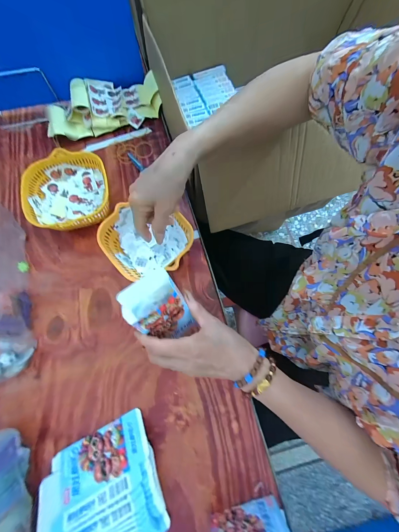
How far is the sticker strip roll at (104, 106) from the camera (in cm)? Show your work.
Edge pixels: (47, 113), (160, 96)
Real size ≈ 26.3 cm
Size in the image = sqrt((160 - 47)^2 + (113 - 96)^2) = 114 px
Focal length ≈ 210 px
Distance from the camera = focal length * real size / size in the image = 210 * 26.3 / 114 = 48.4 cm
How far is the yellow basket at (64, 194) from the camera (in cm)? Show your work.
Edge pixels: (19, 190), (109, 190)
Real size ≈ 17.1 cm
Size in the image = 109 - 19 = 90 px
Distance from the camera = focal length * real size / size in the image = 210 * 17.1 / 90 = 39.9 cm
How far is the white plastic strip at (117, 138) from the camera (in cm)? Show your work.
Edge pixels: (83, 150), (151, 129)
Real size ≈ 16.3 cm
Size in the image = sqrt((151 - 83)^2 + (150 - 129)^2) = 71 px
Distance from the camera = focal length * real size / size in the image = 210 * 16.3 / 71 = 48.2 cm
